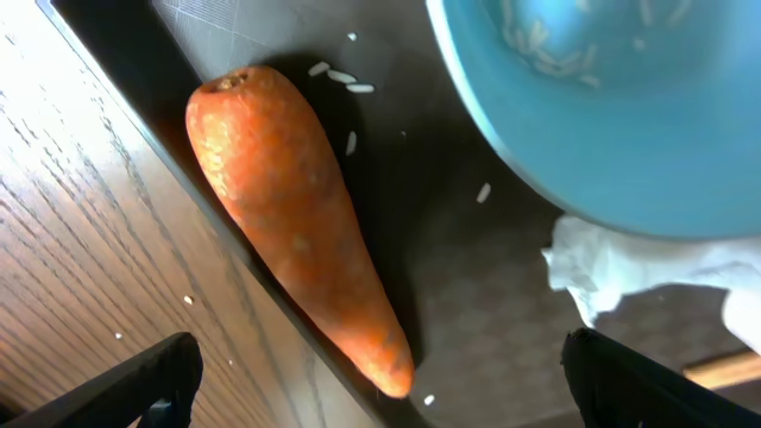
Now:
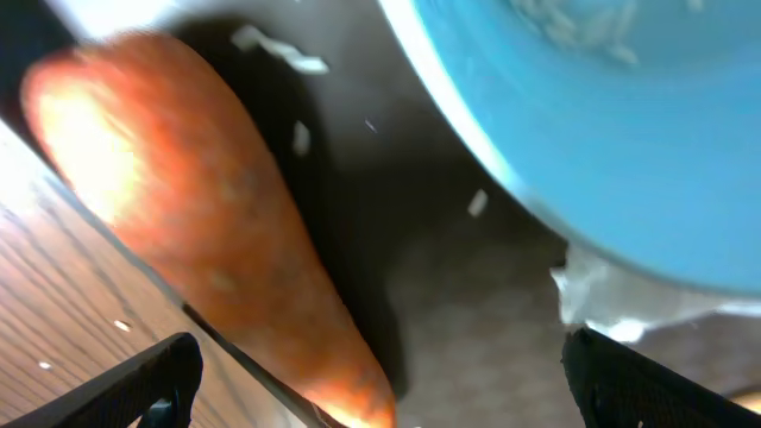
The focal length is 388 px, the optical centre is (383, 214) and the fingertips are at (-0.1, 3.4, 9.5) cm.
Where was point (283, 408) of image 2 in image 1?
[317, 371]
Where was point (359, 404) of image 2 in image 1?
[388, 359]
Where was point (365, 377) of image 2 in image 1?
[393, 335]
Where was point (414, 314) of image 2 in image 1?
[429, 288]
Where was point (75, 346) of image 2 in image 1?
[146, 318]
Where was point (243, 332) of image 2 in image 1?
[310, 286]
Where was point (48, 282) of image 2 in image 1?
[134, 261]
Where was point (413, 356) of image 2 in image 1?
[428, 326]
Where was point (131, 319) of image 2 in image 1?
[196, 294]
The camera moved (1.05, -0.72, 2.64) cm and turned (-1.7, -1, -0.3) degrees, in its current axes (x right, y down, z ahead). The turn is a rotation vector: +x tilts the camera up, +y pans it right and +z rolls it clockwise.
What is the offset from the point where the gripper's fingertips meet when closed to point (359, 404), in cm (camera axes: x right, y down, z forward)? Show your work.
Same point in image 1: (388, 359)
Lens distortion: small
With the camera's turn undone = (388, 359) rotated by (1.7, 1, 0.3) degrees = (394, 346)
Disparity in y = 346 - 404 = -58 px
Pixels from centre = 346 - 214 = 132 px
Depth = (focal length × move down - pixels from centre × move ahead) / disparity = (388 × (-0.72) - 132 × 2.64) / (-58) = (-279.36 - 348.48) / (-58) = -627.84 / (-58) = 10.8 cm
Right of the camera = (x - centre x) × depth / focal length = (359 - 383) × 10.8 / 388 = -0.7 cm
Down from the camera = (y - centre y) × depth / focal length = (404 - 214) × 10.8 / 388 = 5.3 cm
Offset = (right, down, depth) - fingertips = (-0.7, 5.3, 10.8) - (-0.1, 3.4, 9.5) = (-0.6, 1.9, 1.3) cm
Between the fingers? no
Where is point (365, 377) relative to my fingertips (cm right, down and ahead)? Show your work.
Same point in image 1: (393, 335)
Lens distortion: small
With the camera's turn undone = (393, 335) rotated by (1.7, 1, 0.3) degrees = (399, 323)
Disparity in y = 323 - 377 = -54 px
Pixels from centre = 323 - 214 = 109 px
Depth = (focal length × move down - pixels from centre × move ahead) / disparity = (388 × (-0.72) - 109 × 2.64) / (-54) = (-279.36 - 287.76) / (-54) = -567.12 / (-54) = 10.5 cm
Right of the camera = (x - centre x) × depth / focal length = (365 - 383) × 10.5 / 388 = -0.5 cm
Down from the camera = (y - centre y) × depth / focal length = (377 - 214) × 10.5 / 388 = 4.4 cm
Offset = (right, down, depth) - fingertips = (-0.5, 4.4, 10.5) - (-0.1, 3.4, 9.5) = (-0.4, 1.0, 1.0) cm
Between the fingers? maybe
